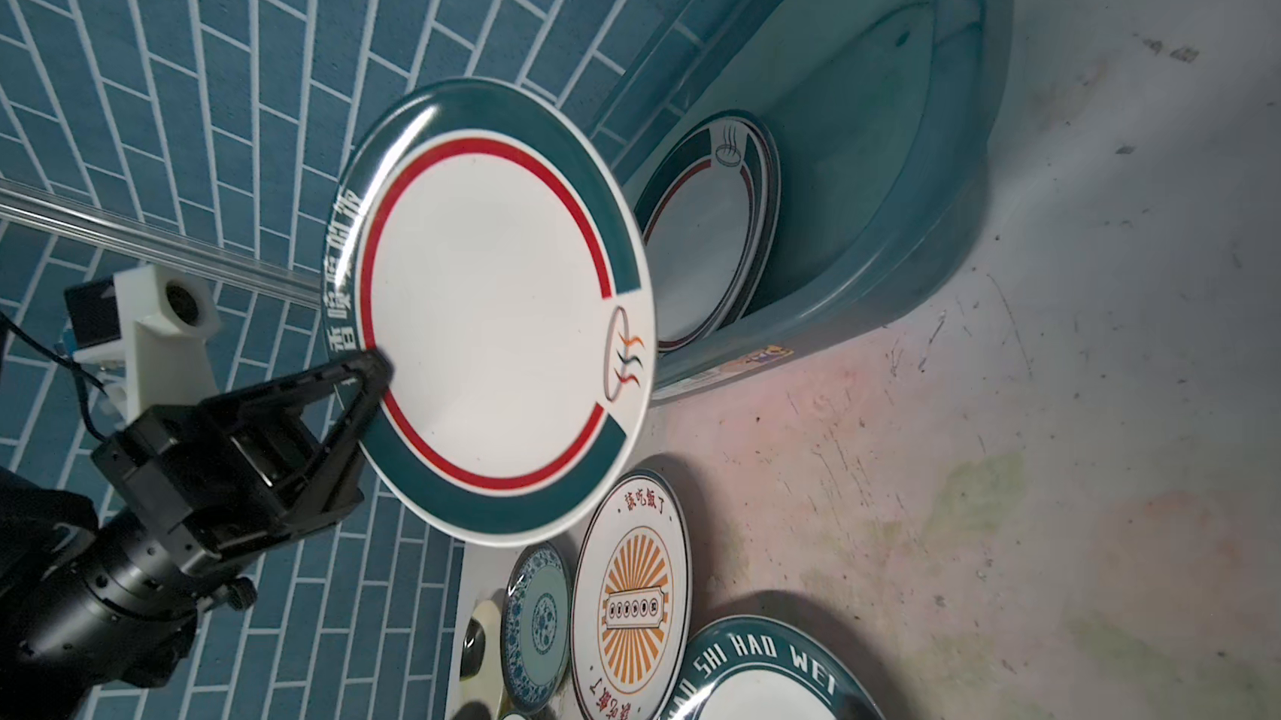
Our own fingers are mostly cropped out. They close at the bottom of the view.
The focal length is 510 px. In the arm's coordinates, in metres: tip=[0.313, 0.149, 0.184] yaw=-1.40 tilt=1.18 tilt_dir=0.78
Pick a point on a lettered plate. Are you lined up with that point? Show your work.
Lettered plate: pixel (487, 276)
Spot straight below the gripper: (1034, 690)
Error right in the image ≈ -0.098 m
Error up in the image ≈ 0.150 m
Image right, in the arm's axes = (cos(yaw), sin(yaw)) = (cos(-1.40), sin(-1.40)) = (0.170, -0.985)
Image up, in the arm's axes = (-sin(yaw), cos(yaw)) = (0.985, 0.170)
Move = error right × image right + error up × image up = -0.098 × (0.170, -0.985) + 0.150 × (0.985, 0.170) = (0.131, 0.122) m
Target = tip + move = (0.313, 0.149) + (0.131, 0.122) = (0.444, 0.271) m
Distance to move = √(0.131² + 0.122²) = 0.179 m
Lined up (within 0.02 m)? 0.179 ≥ 0.02, so no
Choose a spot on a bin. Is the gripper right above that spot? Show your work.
Bin: pixel (859, 50)
Spot straight below the gripper: (1034, 690)
Error right in the image ≈ -0.006 m
Error up in the image ≈ 0.333 m
Image right, in the arm's axes = (cos(yaw), sin(yaw)) = (cos(-1.40), sin(-1.40)) = (0.170, -0.985)
Image up, in the arm's axes = (-sin(yaw), cos(yaw)) = (0.985, 0.170)
Move = error right × image right + error up × image up = -0.006 × (0.170, -0.985) + 0.333 × (0.985, 0.170) = (0.327, 0.063) m
Target = tip + move = (0.313, 0.149) + (0.327, 0.063) = (0.640, 0.212) m
Distance to move = √(0.327² + 0.063²) = 0.333 m
Lined up (within 0.02 m)? 0.333 ≥ 0.02, so no
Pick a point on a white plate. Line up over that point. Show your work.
White plate: pixel (633, 574)
Spot straight below the gripper: (1034, 690)
Error right in the image ≈ -0.255 m
Error up in the image ≈ 0.065 m
Image right, in the arm's axes = (cos(yaw), sin(yaw)) = (cos(-1.40), sin(-1.40)) = (0.170, -0.985)
Image up, in the arm's axes = (-sin(yaw), cos(yaw)) = (0.985, 0.170)
Move = error right × image right + error up × image up = -0.255 × (0.170, -0.985) + 0.065 × (0.985, 0.170) = (0.021, 0.262) m
Target = tip + move = (0.313, 0.149) + (0.021, 0.262) = (0.334, 0.411) m
Distance to move = √(0.021² + 0.262²) = 0.263 m
Lined up before moving (within 0.02 m)? 0.263 ≥ 0.02, so no
